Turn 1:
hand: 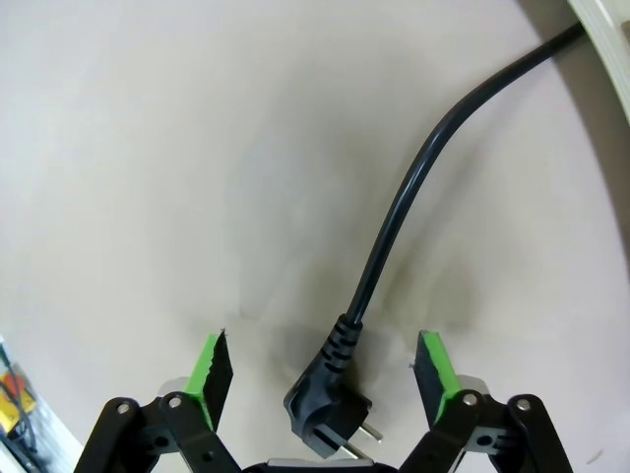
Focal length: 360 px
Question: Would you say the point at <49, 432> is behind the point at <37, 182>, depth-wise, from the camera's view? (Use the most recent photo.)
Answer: yes

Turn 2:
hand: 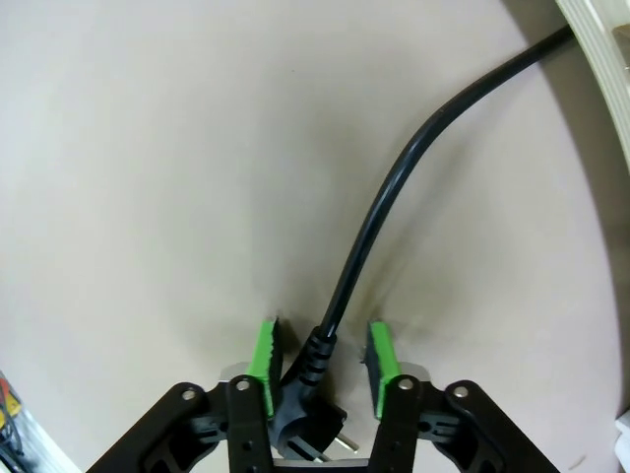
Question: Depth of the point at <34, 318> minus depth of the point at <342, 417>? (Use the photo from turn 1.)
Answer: approximately 0.046 m

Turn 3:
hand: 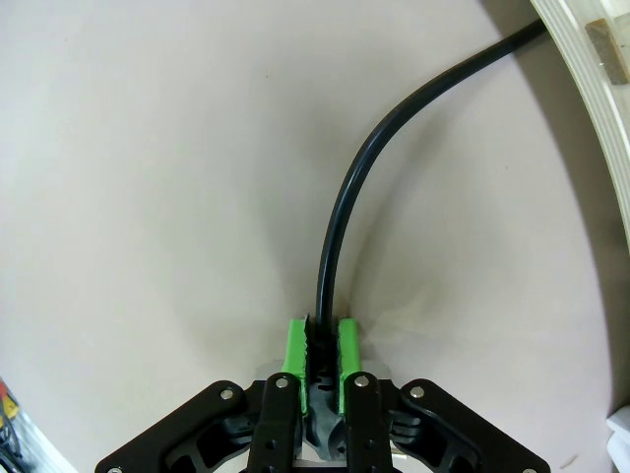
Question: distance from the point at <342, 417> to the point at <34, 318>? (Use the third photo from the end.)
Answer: approximately 0.216 m

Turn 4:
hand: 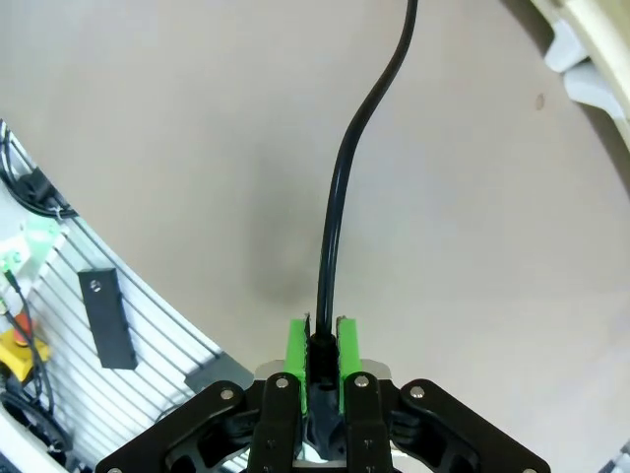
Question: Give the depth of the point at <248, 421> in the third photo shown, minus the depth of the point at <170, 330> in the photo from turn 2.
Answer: -0.069 m

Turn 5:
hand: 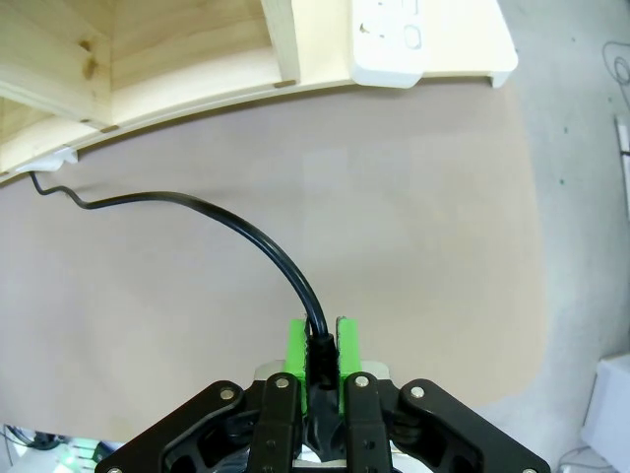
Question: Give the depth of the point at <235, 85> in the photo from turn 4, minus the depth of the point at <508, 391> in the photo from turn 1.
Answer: 0.090 m

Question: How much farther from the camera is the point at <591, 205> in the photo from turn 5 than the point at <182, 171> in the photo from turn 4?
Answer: 1.019 m

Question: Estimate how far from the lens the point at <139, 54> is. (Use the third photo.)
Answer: approximately 0.133 m

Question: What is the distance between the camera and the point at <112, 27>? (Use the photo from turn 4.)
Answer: approximately 0.232 m

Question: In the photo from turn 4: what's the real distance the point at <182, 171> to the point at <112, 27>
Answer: approximately 0.153 m

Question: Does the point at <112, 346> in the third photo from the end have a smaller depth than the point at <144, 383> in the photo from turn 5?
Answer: yes

